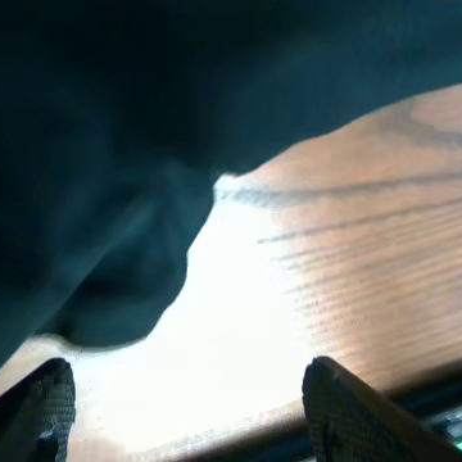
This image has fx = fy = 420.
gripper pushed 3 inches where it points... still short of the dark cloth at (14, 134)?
nope

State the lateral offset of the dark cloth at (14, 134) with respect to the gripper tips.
left 4.8 centimeters

